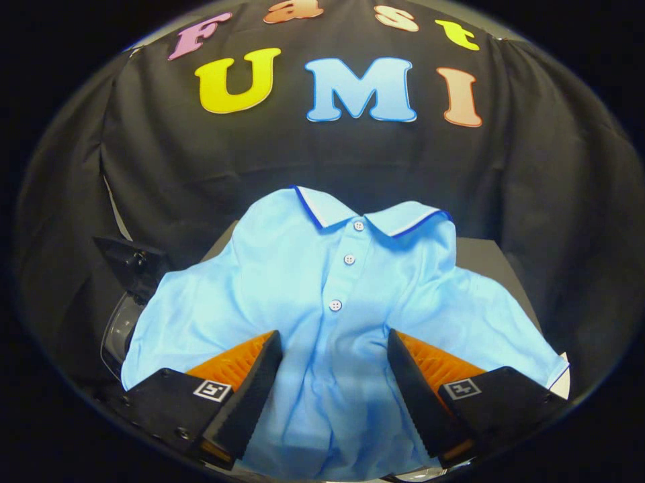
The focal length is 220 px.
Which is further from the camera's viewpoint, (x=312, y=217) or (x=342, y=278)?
(x=312, y=217)

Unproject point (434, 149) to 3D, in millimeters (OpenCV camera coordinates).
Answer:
(387, -380, 644)

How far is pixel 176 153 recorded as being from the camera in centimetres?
65.0

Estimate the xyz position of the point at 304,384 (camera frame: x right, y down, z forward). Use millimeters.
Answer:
(-14, 106, 113)

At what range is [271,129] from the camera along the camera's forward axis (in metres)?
0.67

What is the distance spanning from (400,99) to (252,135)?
0.53 meters

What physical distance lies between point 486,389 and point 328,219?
204 millimetres

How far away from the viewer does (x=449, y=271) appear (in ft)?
0.60

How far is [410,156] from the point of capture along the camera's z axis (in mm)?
675

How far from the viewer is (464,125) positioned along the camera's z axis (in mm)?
564

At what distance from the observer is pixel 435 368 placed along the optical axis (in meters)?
0.08

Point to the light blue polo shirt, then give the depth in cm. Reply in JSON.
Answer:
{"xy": [332, 295], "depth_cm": 17.1}

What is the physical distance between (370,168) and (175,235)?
34.01 inches

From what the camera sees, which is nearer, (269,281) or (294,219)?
(269,281)

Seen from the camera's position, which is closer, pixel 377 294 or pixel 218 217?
pixel 377 294

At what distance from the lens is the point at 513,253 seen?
0.61 m

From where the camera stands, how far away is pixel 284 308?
0.539 ft

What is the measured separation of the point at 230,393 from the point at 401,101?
837mm
